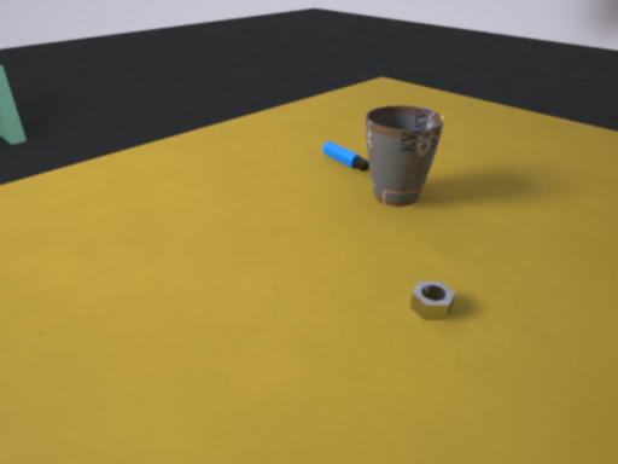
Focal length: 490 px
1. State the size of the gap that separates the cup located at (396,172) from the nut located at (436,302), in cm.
9.6
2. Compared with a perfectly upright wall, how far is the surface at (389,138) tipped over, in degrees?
4
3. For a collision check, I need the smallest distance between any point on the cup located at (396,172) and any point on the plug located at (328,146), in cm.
2.5
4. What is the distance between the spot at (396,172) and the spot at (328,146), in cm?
10.5
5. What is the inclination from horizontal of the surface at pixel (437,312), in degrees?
90
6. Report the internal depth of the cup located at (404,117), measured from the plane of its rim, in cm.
5.9
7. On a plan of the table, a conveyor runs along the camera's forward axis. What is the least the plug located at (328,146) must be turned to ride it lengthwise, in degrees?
37
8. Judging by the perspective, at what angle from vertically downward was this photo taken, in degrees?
58
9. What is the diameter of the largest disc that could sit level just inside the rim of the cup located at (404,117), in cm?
5.0
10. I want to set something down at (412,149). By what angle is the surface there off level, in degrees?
83
